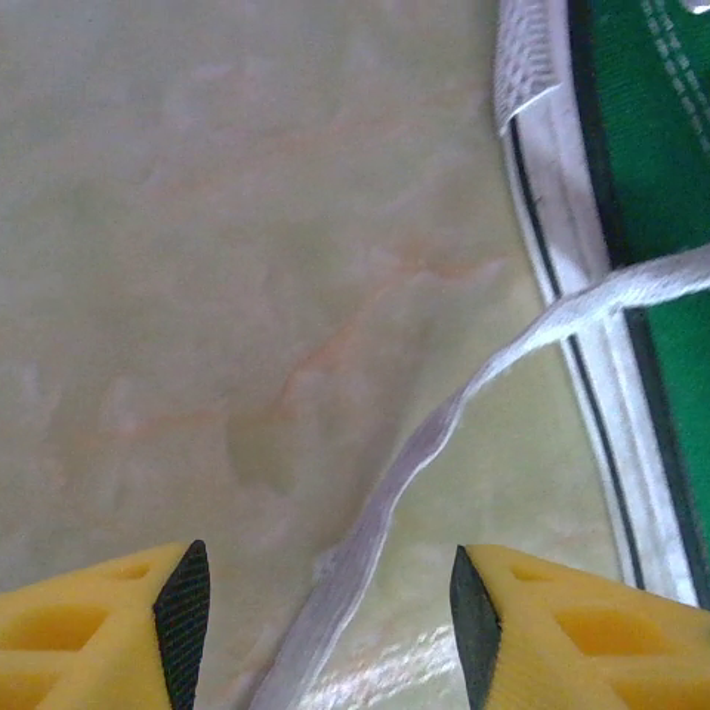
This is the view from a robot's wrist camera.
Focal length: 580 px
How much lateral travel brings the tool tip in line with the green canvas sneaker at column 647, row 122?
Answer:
5.9 centimetres right, roughly.
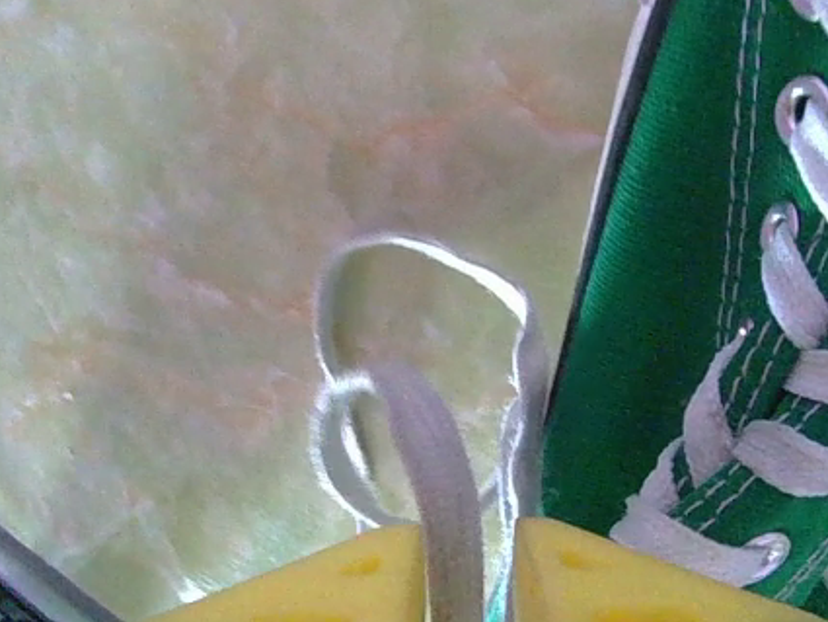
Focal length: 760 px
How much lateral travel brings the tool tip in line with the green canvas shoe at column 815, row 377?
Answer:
4.3 centimetres right, roughly.
